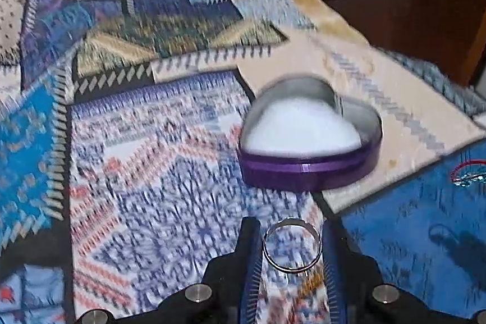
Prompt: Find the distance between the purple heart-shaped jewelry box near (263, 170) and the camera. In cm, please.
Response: 22.5 cm

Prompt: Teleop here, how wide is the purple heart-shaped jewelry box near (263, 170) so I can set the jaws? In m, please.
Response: 0.098 m

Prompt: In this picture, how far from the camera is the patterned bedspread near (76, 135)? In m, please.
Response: 0.257 m

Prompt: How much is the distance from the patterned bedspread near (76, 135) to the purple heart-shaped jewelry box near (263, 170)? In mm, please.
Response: 174 mm

